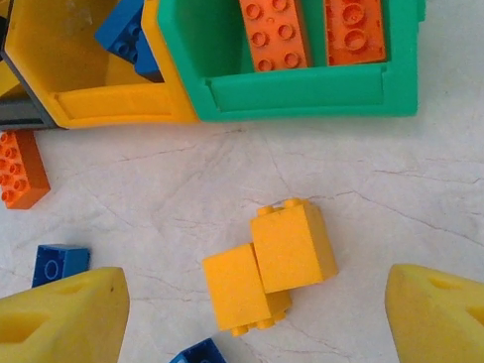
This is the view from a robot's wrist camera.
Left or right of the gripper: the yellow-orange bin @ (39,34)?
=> Pretty sure it's left.
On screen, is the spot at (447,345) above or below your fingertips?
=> The spot at (447,345) appears below the fingertips in the camera image.
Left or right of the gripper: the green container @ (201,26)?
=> Pretty sure it's left.
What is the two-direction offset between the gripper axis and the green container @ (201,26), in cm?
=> Move the gripper 2.9cm to the left and 3.3cm up.
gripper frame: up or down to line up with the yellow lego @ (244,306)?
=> For pointing at the yellow lego @ (244,306), the required vertical shift in the tool frame is down.
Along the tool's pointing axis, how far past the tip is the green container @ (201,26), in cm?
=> The green container @ (201,26) is 15.4cm ahead.
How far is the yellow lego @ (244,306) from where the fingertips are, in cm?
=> It's 12.0cm.
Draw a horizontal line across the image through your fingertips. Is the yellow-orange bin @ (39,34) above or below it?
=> In the image, the yellow-orange bin @ (39,34) is above the fingertips.
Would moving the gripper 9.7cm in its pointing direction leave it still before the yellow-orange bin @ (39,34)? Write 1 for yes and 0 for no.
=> 1
